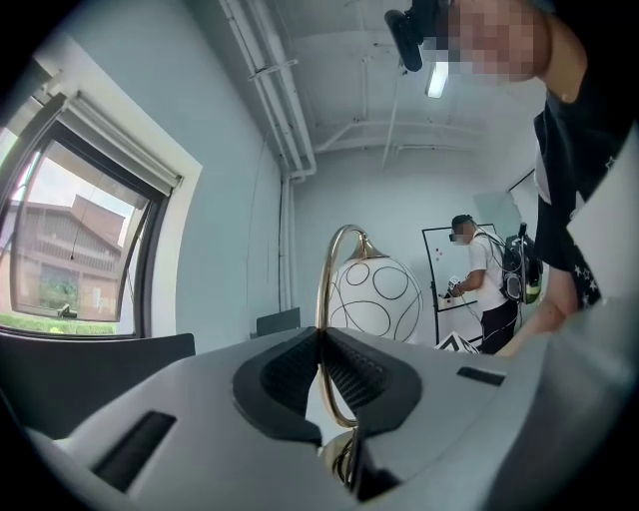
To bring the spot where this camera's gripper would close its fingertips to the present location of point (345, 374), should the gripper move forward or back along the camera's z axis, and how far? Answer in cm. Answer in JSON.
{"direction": "back", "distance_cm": 3.1}

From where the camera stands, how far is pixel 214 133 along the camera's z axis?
0.622 meters

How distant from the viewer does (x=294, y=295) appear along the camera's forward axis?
5.109 ft

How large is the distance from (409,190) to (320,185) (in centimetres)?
129.5

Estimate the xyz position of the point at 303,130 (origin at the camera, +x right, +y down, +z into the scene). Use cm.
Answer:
(-16.8, -129.0, 127.8)

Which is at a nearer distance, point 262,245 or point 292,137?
point 262,245

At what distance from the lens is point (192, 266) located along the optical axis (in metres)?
0.533

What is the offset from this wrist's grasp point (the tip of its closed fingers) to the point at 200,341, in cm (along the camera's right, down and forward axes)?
(-52.7, 32.4, 39.0)

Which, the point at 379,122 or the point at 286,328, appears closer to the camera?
the point at 286,328

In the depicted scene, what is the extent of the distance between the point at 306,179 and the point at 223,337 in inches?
84.52

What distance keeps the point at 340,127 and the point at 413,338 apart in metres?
3.027

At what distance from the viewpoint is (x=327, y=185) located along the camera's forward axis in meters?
2.025

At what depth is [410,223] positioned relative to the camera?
1.789m

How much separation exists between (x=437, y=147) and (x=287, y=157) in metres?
2.470

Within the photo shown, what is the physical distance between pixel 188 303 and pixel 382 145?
2.953 metres

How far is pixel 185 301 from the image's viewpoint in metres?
0.472

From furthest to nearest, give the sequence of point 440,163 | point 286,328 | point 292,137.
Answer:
point 440,163 → point 292,137 → point 286,328

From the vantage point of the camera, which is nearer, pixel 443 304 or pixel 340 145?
pixel 443 304

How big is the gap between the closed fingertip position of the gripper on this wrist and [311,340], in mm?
21

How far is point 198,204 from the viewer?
1.889ft

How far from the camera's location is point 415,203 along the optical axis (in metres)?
1.836

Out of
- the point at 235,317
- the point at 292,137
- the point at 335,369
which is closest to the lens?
the point at 335,369

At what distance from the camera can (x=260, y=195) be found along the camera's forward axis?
1.213 m

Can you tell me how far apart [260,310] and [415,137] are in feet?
10.237

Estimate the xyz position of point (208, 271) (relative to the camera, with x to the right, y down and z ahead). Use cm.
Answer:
(-53.3, 7.9, 62.4)

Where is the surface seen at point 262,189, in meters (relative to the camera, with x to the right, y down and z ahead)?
(-0.521, -0.605, 1.255)

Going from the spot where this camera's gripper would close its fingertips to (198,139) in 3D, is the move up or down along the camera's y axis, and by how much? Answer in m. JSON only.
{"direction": "up", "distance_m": 0.643}
